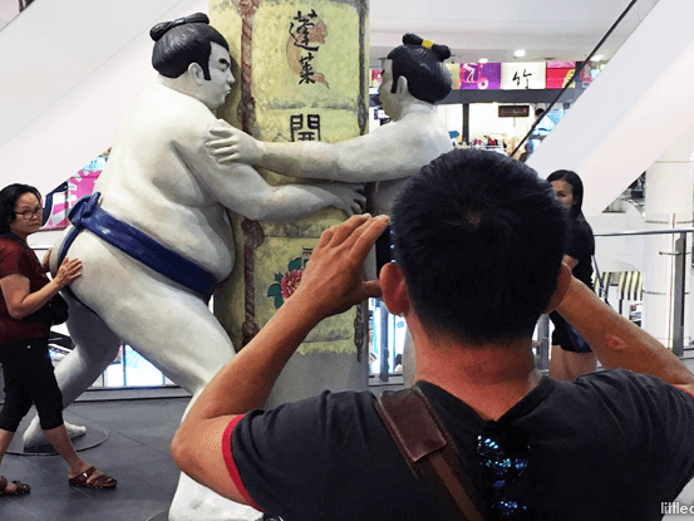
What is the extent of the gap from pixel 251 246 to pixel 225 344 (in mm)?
364

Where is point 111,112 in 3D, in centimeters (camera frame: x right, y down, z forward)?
(-203, -127, 786)

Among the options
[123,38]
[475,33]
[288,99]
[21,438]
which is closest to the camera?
[288,99]

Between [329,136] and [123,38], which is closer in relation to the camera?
[329,136]

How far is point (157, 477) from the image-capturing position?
3891 millimetres

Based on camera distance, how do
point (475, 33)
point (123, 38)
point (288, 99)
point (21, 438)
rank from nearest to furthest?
point (288, 99) < point (21, 438) < point (123, 38) < point (475, 33)

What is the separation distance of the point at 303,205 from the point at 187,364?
0.68m

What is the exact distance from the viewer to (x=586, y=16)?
36.9 ft

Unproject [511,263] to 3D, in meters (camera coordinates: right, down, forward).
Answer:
(0.20, 0.00, 1.10)

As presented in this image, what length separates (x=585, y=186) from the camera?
8.69 metres

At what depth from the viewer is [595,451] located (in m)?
1.11

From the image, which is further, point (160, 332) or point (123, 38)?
point (123, 38)

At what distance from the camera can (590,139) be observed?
826 cm

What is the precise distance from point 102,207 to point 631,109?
5883mm

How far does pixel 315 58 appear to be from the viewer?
3.14m

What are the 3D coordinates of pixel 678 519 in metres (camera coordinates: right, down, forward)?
(1.25, 0.97, 3.41)

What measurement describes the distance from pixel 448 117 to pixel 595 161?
11911 millimetres

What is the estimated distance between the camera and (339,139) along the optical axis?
127 inches

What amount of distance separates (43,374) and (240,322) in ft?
2.81

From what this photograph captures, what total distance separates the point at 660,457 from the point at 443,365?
0.30 meters

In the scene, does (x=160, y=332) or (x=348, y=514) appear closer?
(x=348, y=514)

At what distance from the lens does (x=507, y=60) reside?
45.4ft

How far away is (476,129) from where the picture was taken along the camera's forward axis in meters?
20.6
